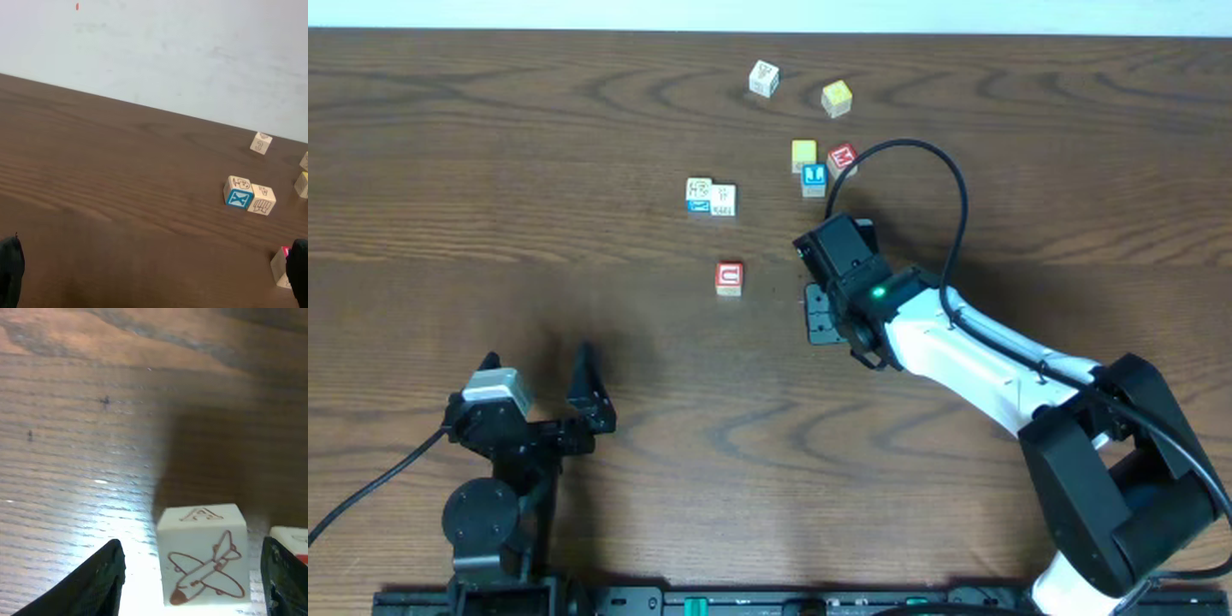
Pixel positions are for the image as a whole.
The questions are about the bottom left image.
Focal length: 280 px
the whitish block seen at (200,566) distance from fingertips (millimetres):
5
